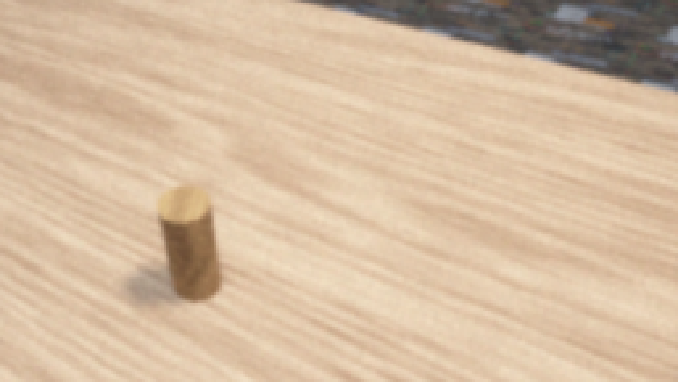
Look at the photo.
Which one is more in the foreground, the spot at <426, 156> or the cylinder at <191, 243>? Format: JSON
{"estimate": "cylinder at <191, 243>"}
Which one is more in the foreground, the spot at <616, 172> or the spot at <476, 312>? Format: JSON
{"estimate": "spot at <476, 312>"}
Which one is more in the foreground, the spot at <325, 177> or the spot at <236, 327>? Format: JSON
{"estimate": "spot at <236, 327>"}
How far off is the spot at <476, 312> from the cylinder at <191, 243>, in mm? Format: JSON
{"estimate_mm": 153}
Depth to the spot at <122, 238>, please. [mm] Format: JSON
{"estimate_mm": 434}
